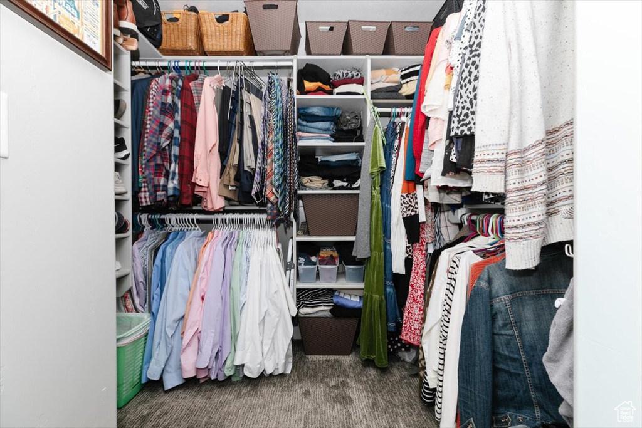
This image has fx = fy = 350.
- Sanity check: how long is the black and white striped garment located at (445, 330) really?
(A) 1.37 m
(B) 0.34 m
(C) 0.68 m
- C
- At what distance from the camera does the brown fabric storage box located at (327, 335) appear?
(A) 1.46 m
(B) 2.22 m
- B
- Could you tell me how long the green plastic laundry basket located at (130, 354) is in the real world?
(A) 0.49 m
(B) 0.71 m
- A
- What is the distance between the camera and the gray storage bin with handle located at (407, 37)?
(A) 4.36 m
(B) 2.21 m
(C) 1.12 m
- B
- Compute the depth of the closet hanging rod located at (211, 63) in camera coordinates.
(A) 1.13 m
(B) 2.18 m
- B
